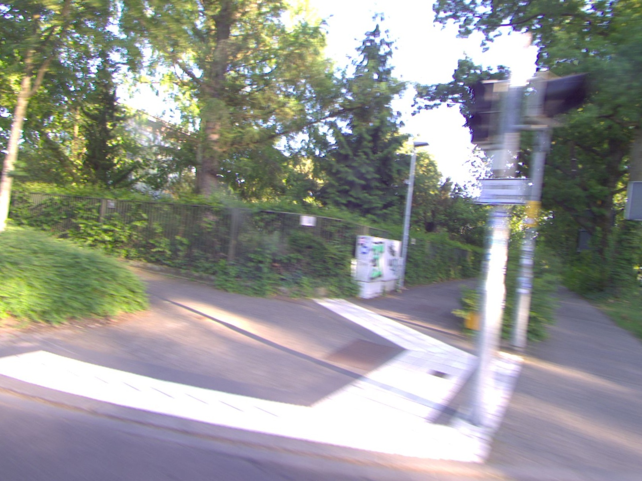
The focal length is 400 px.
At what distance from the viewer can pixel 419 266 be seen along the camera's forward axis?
15086mm

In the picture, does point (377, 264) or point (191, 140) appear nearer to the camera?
point (377, 264)

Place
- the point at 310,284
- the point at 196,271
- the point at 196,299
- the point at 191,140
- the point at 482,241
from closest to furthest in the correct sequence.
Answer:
the point at 196,299
the point at 310,284
the point at 196,271
the point at 191,140
the point at 482,241

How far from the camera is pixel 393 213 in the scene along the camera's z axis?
48.6ft

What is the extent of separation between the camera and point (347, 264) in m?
9.38

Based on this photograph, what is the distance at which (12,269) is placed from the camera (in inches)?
195

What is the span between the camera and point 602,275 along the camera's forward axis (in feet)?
57.6

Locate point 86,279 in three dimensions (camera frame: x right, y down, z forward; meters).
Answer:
(-3.35, 0.54, 5.64)

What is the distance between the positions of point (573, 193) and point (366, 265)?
14.5 m

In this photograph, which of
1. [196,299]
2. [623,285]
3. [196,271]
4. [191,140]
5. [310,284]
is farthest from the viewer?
[623,285]

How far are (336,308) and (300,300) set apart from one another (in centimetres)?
90

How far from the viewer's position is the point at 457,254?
73.0ft

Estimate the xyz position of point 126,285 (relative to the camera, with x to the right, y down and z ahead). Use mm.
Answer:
(-2955, 661, 5996)

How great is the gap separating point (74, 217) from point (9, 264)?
7.95 metres

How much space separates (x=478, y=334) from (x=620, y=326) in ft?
20.0

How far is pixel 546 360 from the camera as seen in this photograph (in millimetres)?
6026

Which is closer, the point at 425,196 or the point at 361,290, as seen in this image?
the point at 361,290

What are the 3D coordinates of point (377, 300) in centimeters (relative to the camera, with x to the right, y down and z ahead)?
(140, 143, 971)

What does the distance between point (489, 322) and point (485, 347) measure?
0.98 meters

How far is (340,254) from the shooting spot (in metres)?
9.33

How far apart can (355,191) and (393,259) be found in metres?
5.38

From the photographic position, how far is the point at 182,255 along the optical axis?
9723 millimetres

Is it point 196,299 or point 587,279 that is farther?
point 587,279
